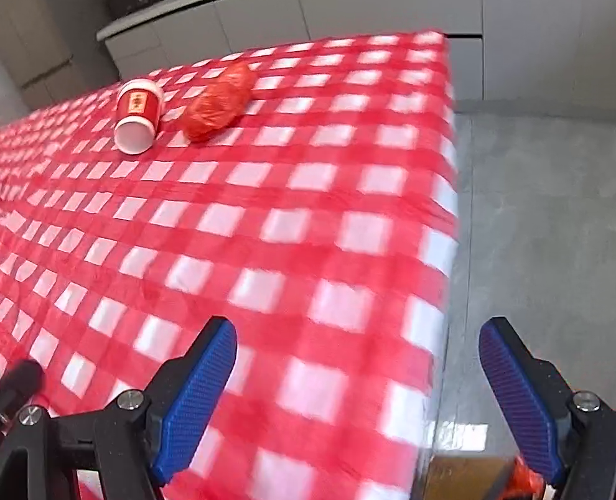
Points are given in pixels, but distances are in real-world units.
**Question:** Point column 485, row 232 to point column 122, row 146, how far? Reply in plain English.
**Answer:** The distance of point column 485, row 232 from point column 122, row 146 is about 118.8 cm.

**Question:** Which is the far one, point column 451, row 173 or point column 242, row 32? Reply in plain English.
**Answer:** Ranking point column 451, row 173 and point column 242, row 32 by depth, the farther comes out as point column 242, row 32.

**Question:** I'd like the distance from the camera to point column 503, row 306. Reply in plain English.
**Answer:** The camera sees point column 503, row 306 at a depth of 106.9 cm.

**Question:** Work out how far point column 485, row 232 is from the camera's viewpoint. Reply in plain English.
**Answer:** The camera is separated from point column 485, row 232 by 124.4 cm.

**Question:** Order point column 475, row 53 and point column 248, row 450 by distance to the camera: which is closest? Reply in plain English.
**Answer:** Looking at point column 475, row 53 and point column 248, row 450, the camera sits closer to point column 248, row 450.

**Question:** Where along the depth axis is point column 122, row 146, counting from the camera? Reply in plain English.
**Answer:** Along the camera's viewing axis, point column 122, row 146 is 42.2 cm out.

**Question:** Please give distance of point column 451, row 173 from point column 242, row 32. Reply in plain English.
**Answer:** Straight-line distance, point column 451, row 173 to point column 242, row 32: 170.9 cm.

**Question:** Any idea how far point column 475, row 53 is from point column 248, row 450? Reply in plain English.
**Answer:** Between point column 475, row 53 and point column 248, row 450, the distance is 168.7 cm.

